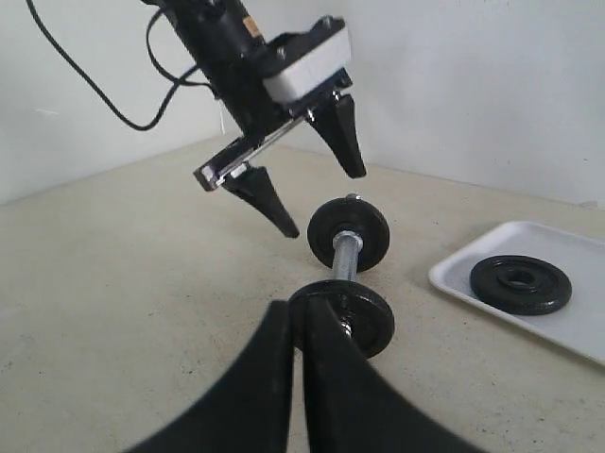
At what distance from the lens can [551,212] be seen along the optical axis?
25.60 inches

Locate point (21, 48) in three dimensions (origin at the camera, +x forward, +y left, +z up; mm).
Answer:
(822, 489, 275)

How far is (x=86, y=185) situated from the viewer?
92.7cm

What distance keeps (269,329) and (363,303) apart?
0.902 ft

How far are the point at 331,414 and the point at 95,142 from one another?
1.016 meters

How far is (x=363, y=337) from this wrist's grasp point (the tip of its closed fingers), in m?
0.275

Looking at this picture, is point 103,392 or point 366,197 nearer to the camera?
point 103,392

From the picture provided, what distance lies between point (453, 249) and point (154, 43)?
766 millimetres

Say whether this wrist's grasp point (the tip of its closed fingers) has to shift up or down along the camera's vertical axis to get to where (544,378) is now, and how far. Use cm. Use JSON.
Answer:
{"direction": "down", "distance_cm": 10.9}

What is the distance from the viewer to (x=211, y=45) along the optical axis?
348 millimetres

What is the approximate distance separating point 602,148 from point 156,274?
599mm

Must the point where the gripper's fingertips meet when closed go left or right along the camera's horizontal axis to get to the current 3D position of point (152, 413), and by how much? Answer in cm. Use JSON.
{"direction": "left", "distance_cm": 12.0}

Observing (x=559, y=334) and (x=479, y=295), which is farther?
(x=479, y=295)

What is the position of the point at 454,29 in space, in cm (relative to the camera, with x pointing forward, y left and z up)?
(69.3, -22.6, 26.0)

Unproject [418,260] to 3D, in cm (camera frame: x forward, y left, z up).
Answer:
(56.2, -14.1, -6.7)

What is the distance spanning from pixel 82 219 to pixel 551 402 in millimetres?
700

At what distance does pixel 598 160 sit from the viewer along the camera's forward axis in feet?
2.043

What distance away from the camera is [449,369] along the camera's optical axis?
1.305ft

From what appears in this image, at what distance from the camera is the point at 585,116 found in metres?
0.615

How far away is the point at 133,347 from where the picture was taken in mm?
460

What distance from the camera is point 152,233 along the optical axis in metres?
0.696

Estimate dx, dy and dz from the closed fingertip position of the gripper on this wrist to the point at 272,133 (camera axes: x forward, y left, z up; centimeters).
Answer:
(26.0, 2.3, 9.1)

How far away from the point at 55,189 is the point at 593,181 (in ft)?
3.036

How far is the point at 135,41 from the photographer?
3.179 ft

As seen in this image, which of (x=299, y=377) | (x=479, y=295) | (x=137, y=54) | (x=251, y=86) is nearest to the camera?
(x=299, y=377)

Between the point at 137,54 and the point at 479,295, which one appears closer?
the point at 479,295

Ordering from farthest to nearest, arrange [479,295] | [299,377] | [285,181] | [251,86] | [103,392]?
[285,181]
[479,295]
[103,392]
[251,86]
[299,377]
